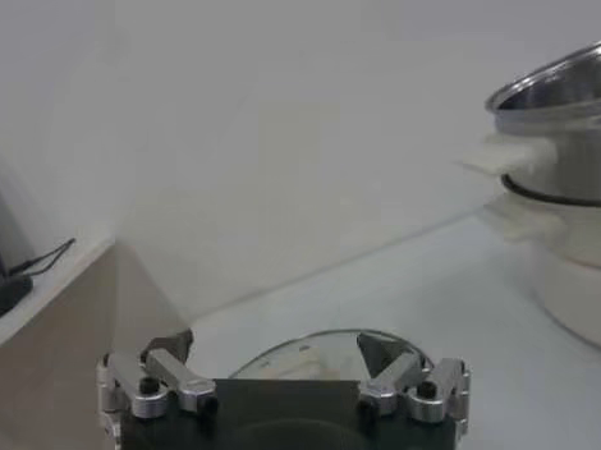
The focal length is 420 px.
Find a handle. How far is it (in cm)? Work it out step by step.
Location: (504, 154)
Edges: (469, 155), (556, 155)
Apparent size = 556 - 469 = 87 px
Physical size ≈ 6.3 cm
Distance = focal length · physical size / apparent size = 420 · 6.3 / 87 = 30.4 cm
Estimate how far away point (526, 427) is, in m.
0.328
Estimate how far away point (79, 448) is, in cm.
86.1
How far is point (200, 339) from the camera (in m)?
0.683
